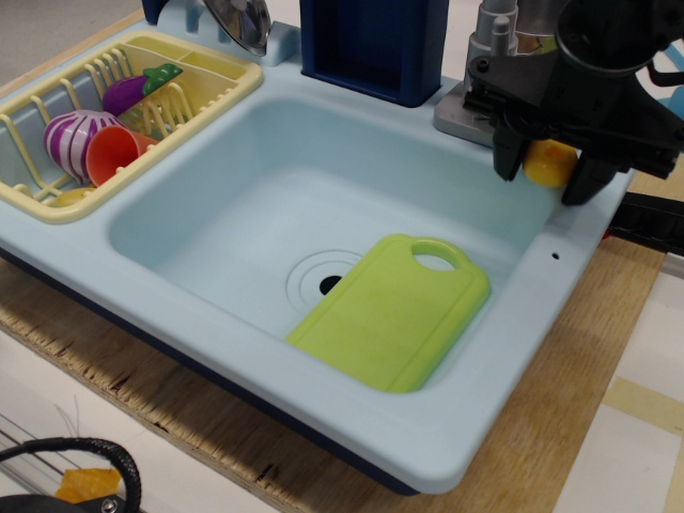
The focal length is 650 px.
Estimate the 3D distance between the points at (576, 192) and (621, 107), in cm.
5.3
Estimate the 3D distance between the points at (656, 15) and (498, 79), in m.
0.088
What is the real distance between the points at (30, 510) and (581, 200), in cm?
29.2
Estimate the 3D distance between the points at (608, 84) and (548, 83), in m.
0.026
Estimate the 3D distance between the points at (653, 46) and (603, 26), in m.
0.024
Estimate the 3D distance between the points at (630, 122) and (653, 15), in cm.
6.5
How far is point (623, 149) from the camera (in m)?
0.296
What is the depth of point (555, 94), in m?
0.279
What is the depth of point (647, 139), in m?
0.282
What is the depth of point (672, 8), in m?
0.213
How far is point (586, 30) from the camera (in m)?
0.248
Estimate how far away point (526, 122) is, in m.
0.310
